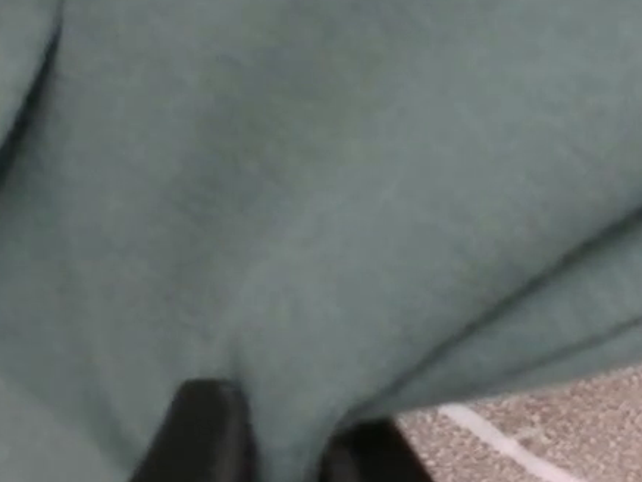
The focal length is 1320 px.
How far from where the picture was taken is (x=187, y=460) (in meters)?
0.099

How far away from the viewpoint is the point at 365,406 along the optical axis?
106 mm

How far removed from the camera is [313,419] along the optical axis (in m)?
0.102

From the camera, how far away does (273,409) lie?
0.339ft

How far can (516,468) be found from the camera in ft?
0.560

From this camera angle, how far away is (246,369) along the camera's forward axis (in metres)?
0.109
